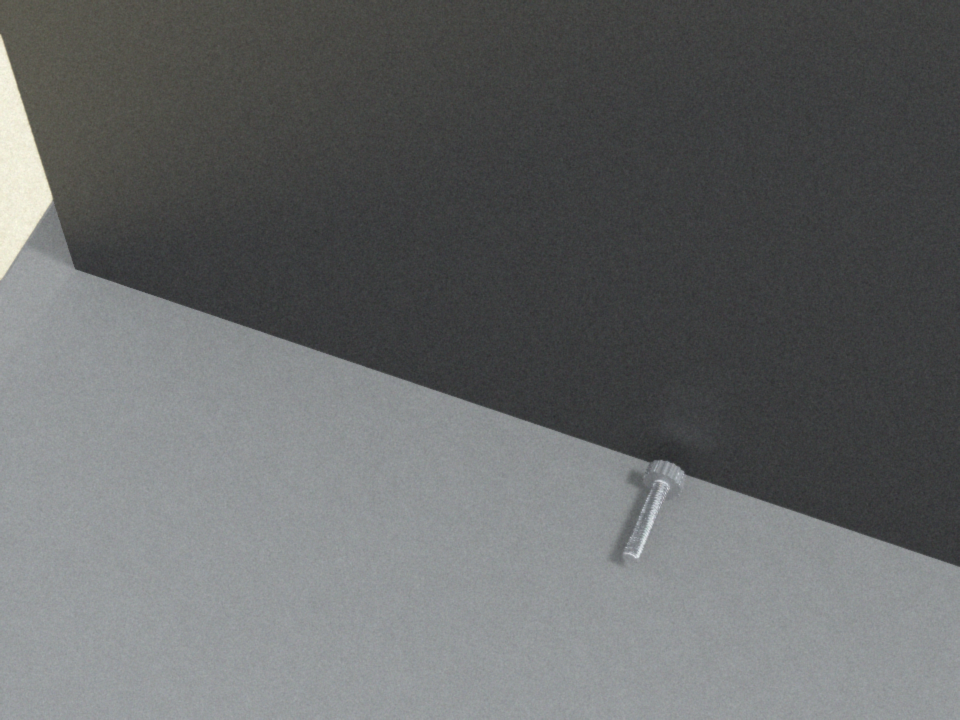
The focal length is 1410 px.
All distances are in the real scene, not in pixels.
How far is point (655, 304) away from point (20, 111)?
1.09m

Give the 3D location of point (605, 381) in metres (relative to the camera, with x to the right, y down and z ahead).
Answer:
(0.022, 0.004, 0.242)

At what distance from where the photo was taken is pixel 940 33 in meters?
0.17

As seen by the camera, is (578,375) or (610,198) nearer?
(610,198)

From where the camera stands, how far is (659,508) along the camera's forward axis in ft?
0.80

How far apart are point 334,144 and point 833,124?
3.15 inches

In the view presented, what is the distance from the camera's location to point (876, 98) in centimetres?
17.7

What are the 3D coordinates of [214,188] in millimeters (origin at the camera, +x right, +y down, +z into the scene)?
(-46, -30, 244)

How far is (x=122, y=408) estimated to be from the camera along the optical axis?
0.26 metres

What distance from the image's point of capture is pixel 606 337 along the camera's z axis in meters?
0.23

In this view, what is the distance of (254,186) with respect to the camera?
0.24m

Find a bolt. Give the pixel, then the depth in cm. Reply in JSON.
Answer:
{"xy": [660, 488], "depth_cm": 24.6}

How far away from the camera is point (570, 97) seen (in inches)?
7.73

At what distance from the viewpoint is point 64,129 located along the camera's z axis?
0.25 metres

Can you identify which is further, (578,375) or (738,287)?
(578,375)

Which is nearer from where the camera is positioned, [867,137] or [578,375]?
[867,137]

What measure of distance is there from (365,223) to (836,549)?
9.9 centimetres

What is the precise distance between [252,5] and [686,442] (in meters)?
0.10
